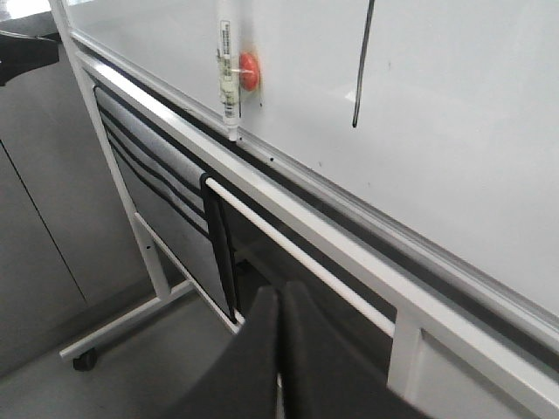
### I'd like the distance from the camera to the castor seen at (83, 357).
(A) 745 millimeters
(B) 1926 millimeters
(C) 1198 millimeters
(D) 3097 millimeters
C

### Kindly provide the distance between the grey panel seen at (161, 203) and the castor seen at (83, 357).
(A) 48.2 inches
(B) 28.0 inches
B

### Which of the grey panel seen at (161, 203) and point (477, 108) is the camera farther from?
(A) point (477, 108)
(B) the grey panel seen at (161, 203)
B

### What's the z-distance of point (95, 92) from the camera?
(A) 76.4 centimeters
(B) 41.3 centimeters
A

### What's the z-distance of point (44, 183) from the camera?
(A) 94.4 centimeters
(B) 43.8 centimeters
A

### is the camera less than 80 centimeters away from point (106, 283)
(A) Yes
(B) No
B

